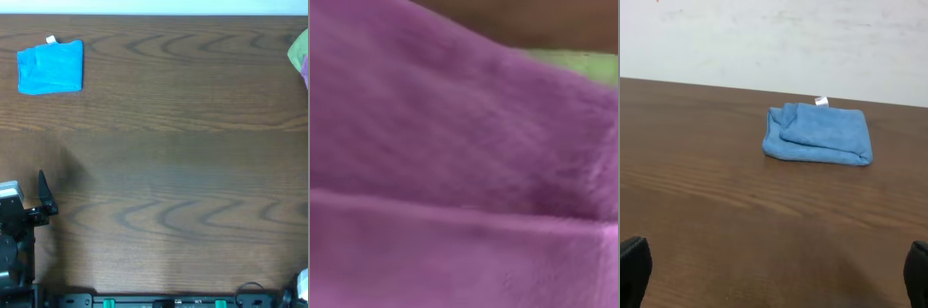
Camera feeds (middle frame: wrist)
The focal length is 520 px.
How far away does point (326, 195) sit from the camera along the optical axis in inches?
7.13

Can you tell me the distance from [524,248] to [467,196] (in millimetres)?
28

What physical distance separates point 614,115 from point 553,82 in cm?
2.6

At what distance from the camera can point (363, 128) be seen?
192 millimetres

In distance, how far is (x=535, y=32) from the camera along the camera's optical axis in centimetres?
30.3

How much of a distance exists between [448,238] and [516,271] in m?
0.03

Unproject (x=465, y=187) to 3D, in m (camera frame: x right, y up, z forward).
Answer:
(0.000, -0.012, 0.194)

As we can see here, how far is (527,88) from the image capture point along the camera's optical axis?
21.6 cm

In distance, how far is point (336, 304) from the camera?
18.6cm

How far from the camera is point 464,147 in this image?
0.652ft

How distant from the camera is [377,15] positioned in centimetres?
21.6

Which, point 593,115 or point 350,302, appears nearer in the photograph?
point 350,302

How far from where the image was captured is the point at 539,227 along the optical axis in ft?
0.64

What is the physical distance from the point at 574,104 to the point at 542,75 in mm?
17

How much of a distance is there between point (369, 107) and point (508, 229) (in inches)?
2.68

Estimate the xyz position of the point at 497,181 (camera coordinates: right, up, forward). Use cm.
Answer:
(1.1, -1.0, 19.7)

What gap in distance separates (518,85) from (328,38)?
7.8cm

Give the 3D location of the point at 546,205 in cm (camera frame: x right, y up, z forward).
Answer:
(2.9, -1.9, 19.8)

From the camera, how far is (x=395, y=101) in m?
0.20
